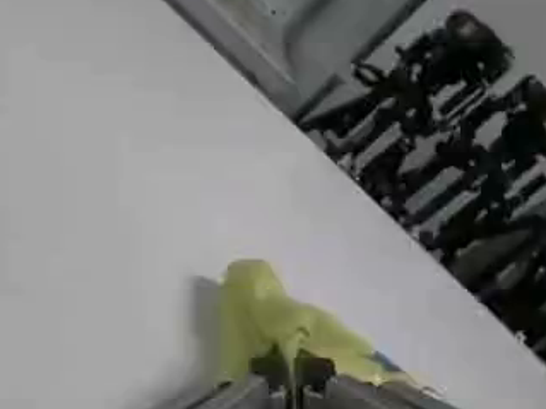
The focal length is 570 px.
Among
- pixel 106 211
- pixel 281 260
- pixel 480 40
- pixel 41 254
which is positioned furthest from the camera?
pixel 480 40

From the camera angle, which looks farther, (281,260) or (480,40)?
(480,40)

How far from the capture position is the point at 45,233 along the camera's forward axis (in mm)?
209

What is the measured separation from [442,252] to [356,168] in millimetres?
464

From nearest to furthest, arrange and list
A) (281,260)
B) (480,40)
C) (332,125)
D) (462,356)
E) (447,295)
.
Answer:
(281,260) < (462,356) < (447,295) < (480,40) < (332,125)

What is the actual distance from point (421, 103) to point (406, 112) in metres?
0.04

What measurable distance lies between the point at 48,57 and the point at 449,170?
118.0 cm

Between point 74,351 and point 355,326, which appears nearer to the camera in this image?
point 74,351

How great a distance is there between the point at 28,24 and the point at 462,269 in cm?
145.3

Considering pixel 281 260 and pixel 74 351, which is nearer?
pixel 74 351

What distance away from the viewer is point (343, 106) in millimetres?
1357

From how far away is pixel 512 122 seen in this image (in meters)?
1.32

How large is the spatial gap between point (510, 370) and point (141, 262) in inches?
20.45

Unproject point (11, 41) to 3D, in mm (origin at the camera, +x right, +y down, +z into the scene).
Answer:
(-131, -81, 281)

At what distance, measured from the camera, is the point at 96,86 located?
0.32 metres

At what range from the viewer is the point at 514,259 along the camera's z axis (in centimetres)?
142.6

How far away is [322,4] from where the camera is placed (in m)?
1.27

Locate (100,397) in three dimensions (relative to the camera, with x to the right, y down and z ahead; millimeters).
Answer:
(-56, 62, 178)

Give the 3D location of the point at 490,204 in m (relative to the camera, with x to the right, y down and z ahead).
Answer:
(0.542, 0.001, 1.427)

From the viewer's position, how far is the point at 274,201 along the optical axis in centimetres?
41.4

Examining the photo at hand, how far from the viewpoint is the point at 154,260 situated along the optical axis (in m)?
0.25

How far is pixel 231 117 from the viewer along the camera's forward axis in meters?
0.47

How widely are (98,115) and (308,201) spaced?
0.22 metres
